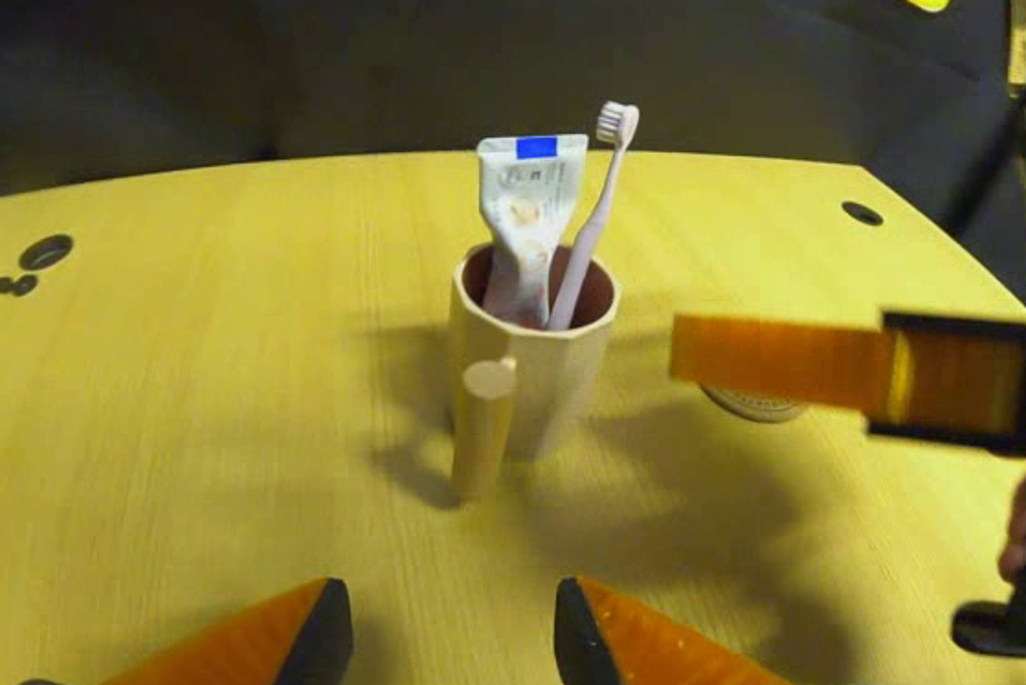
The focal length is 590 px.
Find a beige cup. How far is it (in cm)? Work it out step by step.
Location: (560, 355)
Edges: (450, 344), (599, 365)
Size in the image = √((599 − 450)² + (365 − 344)²) = 150 px
Actual size ≈ 6.9 cm
Depth = focal length × actual size / size in the image = 590 × 6.9 / 150 = 27.1 cm
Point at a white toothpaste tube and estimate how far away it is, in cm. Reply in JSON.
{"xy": [527, 162], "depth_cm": 23.0}
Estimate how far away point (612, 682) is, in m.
0.092
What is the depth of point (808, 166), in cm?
67.1
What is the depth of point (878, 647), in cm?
21.2
